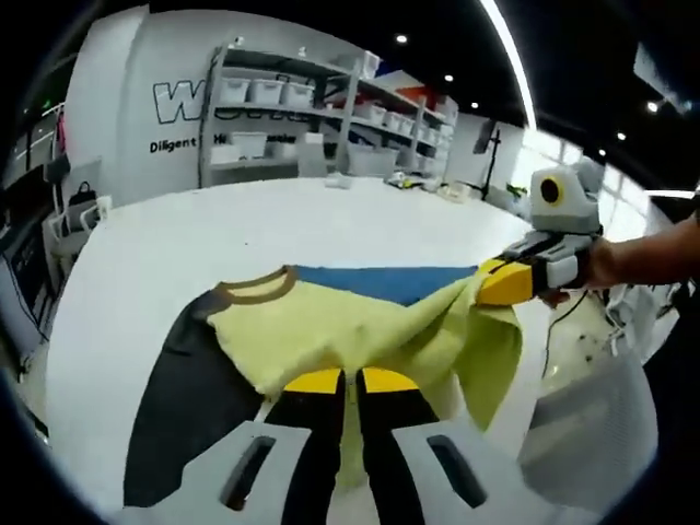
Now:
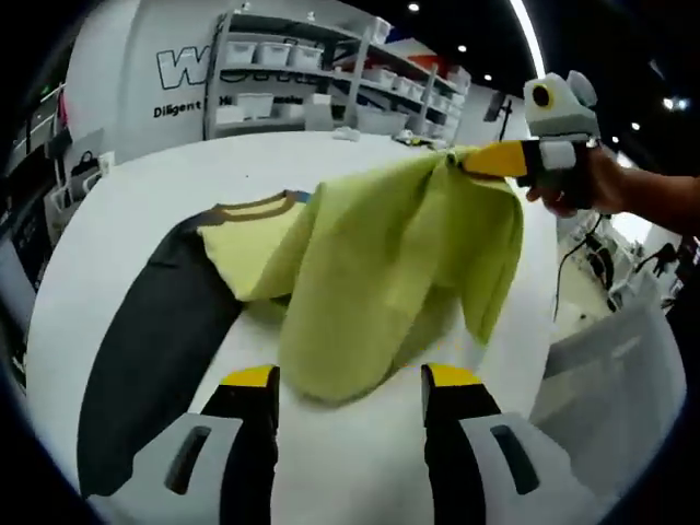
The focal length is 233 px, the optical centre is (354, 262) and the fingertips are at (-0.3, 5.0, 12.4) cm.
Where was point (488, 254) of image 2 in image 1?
[490, 362]
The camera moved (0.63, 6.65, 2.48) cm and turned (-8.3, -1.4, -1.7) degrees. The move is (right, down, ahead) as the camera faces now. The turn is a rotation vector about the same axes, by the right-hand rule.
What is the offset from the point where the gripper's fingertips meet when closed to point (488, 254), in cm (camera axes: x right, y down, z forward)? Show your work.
In image 1: (490, 362)
Lens distortion: too large to triangulate
Estimated depth ~ 16.0 cm
Right of the camera ~ 10.4 cm
Down from the camera ~ -0.6 cm
From the fingertips = (right, down, depth) - fingertips = (10.4, -0.6, 16.0) - (-0.3, 5.0, 12.4) = (10.7, -5.6, 3.6) cm
Between the fingers? no
